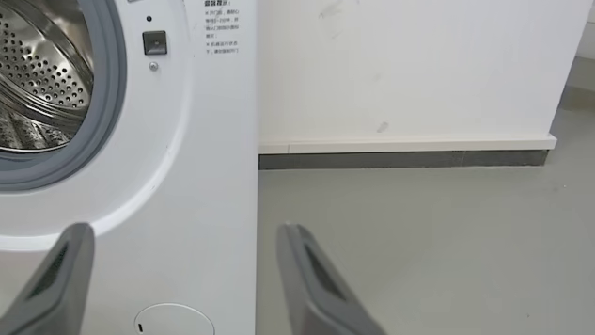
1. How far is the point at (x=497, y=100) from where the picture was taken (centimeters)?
117.7
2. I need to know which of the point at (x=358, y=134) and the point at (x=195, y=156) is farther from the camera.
point at (x=358, y=134)
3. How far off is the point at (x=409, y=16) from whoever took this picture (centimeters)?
105.9
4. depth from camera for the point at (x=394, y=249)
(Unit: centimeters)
96.9
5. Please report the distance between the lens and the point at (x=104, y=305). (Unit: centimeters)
58.5
